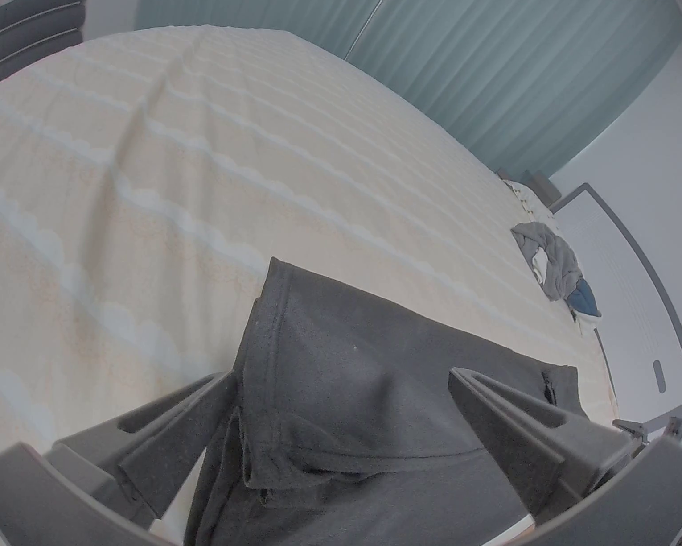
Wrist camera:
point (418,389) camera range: 15.4 cm
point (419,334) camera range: 18.1 cm
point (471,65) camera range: 93.1 cm
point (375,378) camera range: 14.1 cm
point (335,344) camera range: 13.8 cm
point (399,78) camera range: 108.3 cm
